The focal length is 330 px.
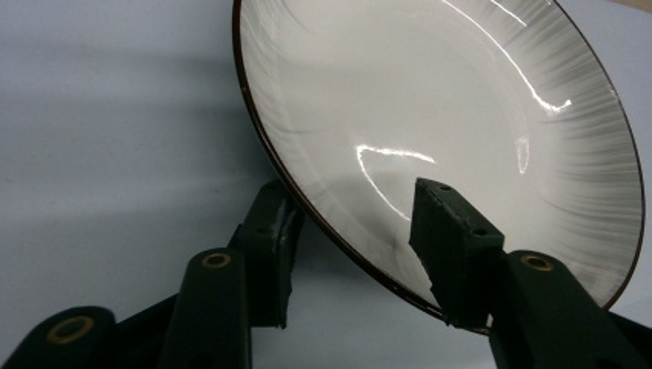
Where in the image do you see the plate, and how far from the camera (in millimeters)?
(429, 99), 163 millimeters

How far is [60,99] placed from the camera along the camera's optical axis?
0.105 m

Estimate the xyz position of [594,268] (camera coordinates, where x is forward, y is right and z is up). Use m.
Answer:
(0.128, 0.103, -0.032)

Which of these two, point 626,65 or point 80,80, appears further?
point 626,65

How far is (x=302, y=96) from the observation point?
13.2 centimetres

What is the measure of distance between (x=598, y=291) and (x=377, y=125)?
97 millimetres

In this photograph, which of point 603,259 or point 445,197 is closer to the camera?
point 445,197

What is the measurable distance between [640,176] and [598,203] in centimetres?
2.1

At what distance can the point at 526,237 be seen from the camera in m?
0.147

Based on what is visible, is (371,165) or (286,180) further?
(371,165)

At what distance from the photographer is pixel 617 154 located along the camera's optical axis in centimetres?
15.4

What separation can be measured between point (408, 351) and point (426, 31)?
0.490 feet

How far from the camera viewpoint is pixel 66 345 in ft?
0.156

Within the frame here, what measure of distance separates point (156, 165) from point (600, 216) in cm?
18.0

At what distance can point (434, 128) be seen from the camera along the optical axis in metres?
0.159

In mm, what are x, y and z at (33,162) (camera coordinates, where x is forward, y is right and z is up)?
(97, -86, 7)

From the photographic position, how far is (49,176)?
97mm

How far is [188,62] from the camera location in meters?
0.124
